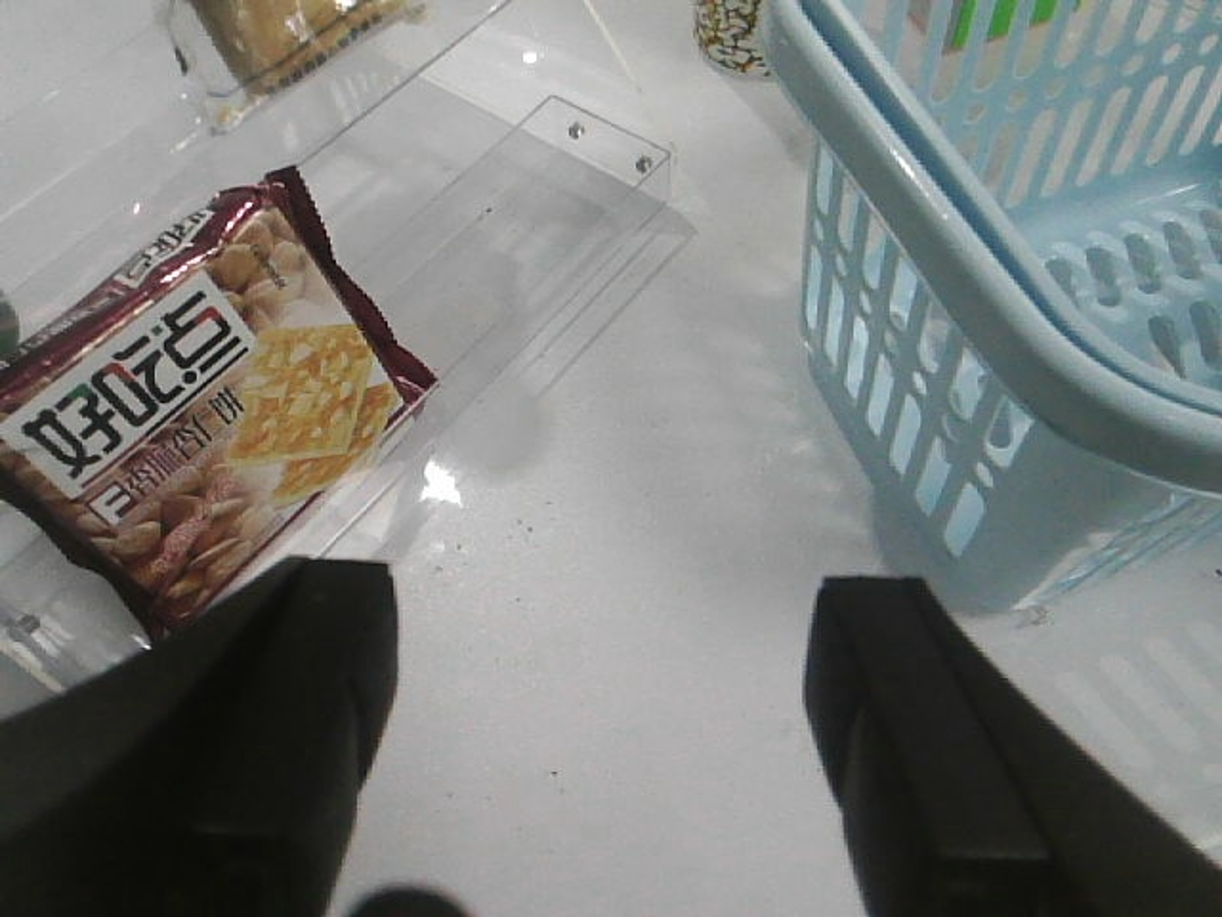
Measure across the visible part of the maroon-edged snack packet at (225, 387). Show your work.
Actual span ≈ 13.5 cm
Edge pixels: (46, 529), (355, 285)
Apparent span = sqrt((355 - 46)^2 + (529 - 285)^2) = 394 px
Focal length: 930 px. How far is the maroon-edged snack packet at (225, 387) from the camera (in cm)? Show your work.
Distance = focal length * actual span / apparent span = 930 * 13.5 / 394 = 31.9 cm
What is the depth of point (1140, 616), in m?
0.368
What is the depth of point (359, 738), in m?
0.098
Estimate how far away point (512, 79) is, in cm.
55.5
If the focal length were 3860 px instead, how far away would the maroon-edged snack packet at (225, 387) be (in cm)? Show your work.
Distance = focal length * actual span / apparent span = 3860 * 13.5 / 394 = 132.3 cm
